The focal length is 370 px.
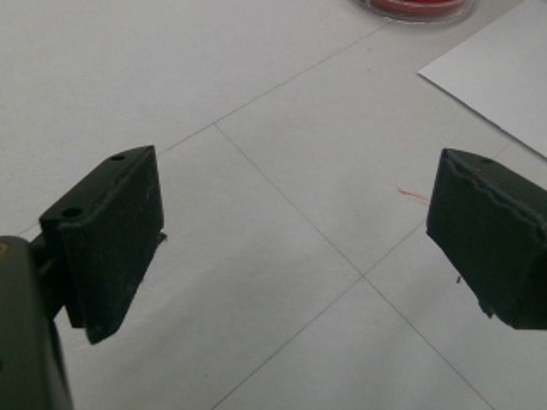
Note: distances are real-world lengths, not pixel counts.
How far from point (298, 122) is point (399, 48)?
7.7cm

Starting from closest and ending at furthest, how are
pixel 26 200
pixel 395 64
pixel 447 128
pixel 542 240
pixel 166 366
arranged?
pixel 542 240, pixel 166 366, pixel 26 200, pixel 447 128, pixel 395 64

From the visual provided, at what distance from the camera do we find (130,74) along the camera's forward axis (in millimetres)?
182

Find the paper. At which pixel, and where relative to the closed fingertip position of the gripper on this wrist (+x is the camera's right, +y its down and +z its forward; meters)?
[542,94], offset (0.126, -0.049, 0.071)

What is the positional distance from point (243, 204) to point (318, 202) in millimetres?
30

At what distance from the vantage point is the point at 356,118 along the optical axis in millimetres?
170

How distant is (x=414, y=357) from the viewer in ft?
0.387

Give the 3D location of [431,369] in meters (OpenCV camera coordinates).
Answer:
(0.050, 0.052, 0.116)

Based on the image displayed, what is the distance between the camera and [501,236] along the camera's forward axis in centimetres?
6.4

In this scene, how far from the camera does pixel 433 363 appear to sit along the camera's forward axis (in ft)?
0.384

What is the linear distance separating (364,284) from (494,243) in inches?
2.69

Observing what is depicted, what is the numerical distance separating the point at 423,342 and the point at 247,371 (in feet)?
0.189

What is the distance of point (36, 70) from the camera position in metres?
0.182

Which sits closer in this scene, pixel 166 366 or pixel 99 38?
pixel 166 366

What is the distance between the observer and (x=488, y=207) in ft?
0.215

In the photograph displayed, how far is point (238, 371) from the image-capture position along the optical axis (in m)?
0.115

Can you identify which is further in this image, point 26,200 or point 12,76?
point 12,76

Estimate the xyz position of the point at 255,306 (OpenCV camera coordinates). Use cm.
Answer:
(-0.6, 3.4, 12.5)
